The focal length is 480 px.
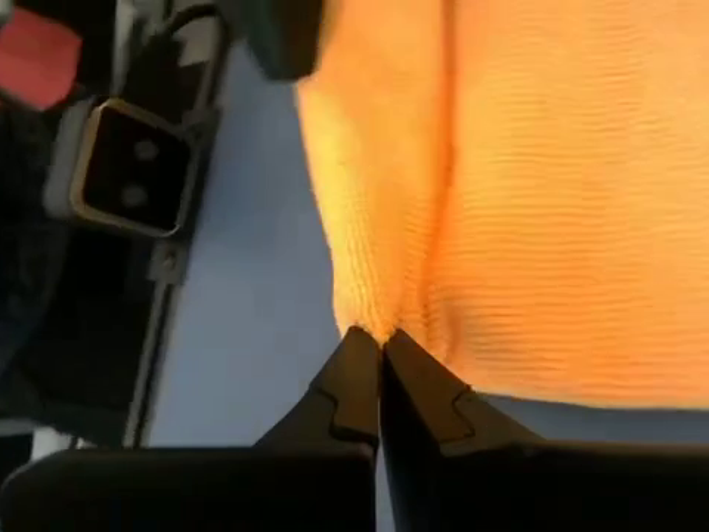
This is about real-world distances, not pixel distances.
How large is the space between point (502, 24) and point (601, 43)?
0.026 m

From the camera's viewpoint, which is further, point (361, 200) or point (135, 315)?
point (135, 315)

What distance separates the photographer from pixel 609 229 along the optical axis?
0.116 meters

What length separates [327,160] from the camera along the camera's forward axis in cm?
12.3

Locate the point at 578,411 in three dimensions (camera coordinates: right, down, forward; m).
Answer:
(0.052, 0.034, 0.116)

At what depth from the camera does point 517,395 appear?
0.115 metres

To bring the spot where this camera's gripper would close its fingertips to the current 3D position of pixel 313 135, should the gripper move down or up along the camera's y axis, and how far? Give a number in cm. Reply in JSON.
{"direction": "up", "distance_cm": 5.3}

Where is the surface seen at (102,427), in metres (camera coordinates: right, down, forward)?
(-0.115, 0.074, 0.210)

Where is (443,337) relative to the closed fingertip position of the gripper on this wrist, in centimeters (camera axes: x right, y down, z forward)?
(1.9, -0.1, 1.3)

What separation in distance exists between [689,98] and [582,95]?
0.022m

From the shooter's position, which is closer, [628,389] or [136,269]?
[628,389]

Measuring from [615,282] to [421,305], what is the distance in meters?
0.044

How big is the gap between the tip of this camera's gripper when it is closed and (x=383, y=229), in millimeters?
30

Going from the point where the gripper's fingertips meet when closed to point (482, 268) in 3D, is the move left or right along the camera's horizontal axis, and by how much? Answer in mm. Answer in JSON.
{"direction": "right", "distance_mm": 29}

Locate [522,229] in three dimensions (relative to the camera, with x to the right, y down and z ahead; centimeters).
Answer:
(4.2, -0.9, 12.3)

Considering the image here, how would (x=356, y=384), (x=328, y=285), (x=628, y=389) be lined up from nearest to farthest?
(x=356, y=384) < (x=628, y=389) < (x=328, y=285)

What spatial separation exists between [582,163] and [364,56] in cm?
6.3

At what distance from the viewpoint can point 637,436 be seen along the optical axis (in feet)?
0.355

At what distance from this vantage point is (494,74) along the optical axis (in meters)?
0.136

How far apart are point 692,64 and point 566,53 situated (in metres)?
0.028

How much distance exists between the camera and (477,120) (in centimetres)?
13.6

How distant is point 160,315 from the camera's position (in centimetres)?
20.5

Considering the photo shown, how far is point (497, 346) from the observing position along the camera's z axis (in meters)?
0.119

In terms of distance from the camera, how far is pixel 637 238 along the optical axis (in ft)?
0.373

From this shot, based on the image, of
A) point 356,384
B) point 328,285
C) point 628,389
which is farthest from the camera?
point 328,285

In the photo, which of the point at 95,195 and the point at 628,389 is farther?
the point at 95,195
